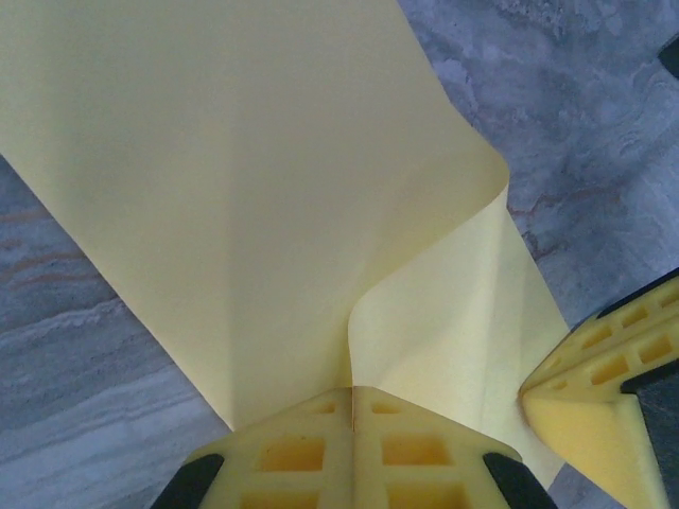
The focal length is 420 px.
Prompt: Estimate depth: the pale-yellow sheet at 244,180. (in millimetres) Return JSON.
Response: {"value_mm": 91}

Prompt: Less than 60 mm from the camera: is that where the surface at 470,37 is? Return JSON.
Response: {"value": false}

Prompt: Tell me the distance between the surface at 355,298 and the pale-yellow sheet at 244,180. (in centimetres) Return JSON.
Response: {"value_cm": 3.8}

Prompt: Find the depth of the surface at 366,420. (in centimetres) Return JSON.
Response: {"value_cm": 7.4}

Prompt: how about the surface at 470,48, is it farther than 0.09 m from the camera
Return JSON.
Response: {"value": true}

